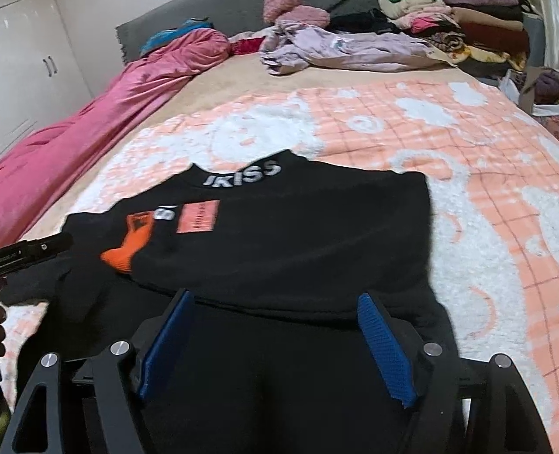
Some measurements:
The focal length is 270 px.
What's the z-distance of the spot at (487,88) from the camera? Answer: 433 mm
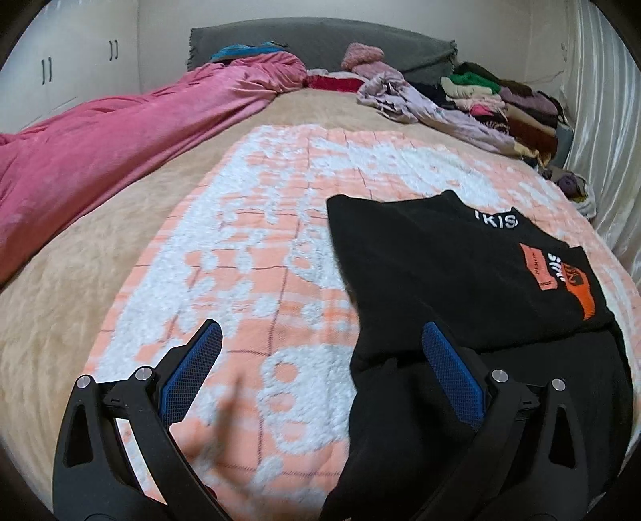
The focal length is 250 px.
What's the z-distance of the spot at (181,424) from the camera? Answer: 104 mm
